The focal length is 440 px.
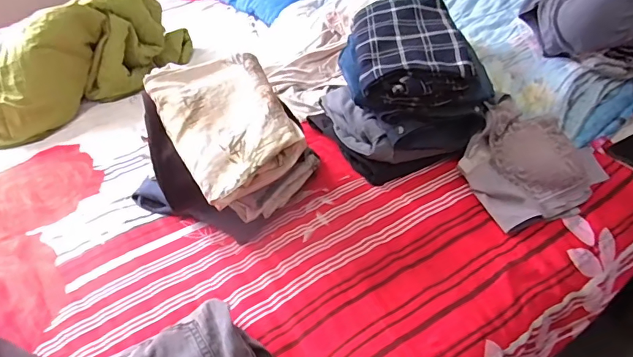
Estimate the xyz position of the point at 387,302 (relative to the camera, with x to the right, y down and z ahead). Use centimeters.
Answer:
(9.6, 17.0, 60.2)

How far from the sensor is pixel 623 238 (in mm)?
688

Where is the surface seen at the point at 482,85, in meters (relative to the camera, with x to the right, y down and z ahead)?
(0.272, -0.151, 0.744)

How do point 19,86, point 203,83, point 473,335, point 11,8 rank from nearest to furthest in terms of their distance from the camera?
point 473,335 < point 203,83 < point 19,86 < point 11,8

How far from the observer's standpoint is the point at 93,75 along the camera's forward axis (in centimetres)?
102.0

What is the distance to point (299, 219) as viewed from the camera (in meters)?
0.718

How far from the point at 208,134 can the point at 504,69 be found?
0.554m

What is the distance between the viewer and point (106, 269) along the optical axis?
25.85 inches

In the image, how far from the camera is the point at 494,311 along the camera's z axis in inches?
22.96

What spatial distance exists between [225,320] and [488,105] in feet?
1.860

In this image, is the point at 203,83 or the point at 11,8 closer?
the point at 203,83

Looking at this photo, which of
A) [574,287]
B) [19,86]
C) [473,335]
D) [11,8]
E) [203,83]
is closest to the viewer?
[473,335]

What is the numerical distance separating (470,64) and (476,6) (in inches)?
15.22

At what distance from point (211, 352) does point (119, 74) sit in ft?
2.560

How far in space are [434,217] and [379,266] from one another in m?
0.130

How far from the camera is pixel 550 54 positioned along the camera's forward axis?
0.794 metres

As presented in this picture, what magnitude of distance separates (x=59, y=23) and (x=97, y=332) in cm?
68.8

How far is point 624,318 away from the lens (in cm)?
100.5

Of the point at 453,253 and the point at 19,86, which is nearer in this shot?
the point at 453,253

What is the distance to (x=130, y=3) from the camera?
1.029m

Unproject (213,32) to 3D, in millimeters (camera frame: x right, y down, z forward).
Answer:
(-318, -443, 1362)

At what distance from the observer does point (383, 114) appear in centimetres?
73.4

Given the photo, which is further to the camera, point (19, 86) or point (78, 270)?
point (19, 86)
